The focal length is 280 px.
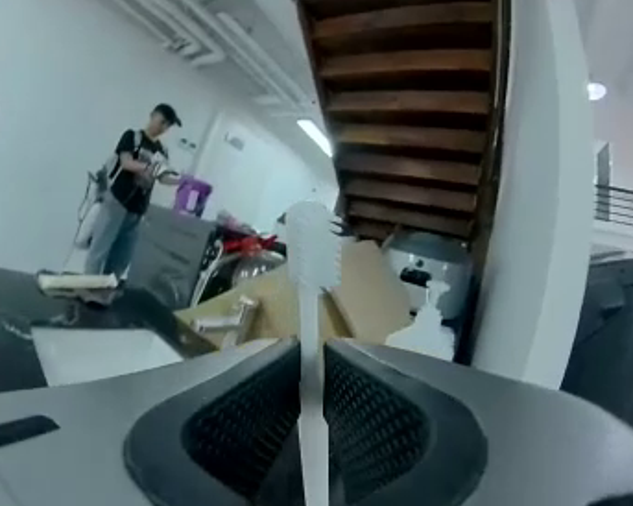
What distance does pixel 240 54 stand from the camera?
1906mm

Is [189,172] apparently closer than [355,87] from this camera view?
No

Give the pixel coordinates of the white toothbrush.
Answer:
[309, 279]

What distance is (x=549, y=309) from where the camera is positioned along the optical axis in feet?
1.691

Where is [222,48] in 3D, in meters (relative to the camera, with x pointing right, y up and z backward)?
(-0.796, 1.666, -1.852)

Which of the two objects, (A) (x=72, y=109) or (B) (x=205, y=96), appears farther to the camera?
(B) (x=205, y=96)

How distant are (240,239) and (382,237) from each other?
185.5cm

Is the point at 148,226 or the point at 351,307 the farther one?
the point at 148,226

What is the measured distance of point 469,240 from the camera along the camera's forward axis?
220.7cm

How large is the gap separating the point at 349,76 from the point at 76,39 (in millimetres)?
2100

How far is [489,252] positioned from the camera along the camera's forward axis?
6.424ft

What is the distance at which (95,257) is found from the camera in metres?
1.696

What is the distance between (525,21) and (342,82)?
3.994 ft

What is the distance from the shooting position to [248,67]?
2.127m

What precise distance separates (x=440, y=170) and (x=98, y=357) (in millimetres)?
2144

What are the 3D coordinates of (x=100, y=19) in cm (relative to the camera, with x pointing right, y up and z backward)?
(-170.1, 171.7, -134.0)

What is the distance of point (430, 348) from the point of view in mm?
372

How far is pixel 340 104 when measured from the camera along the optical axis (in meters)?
1.856
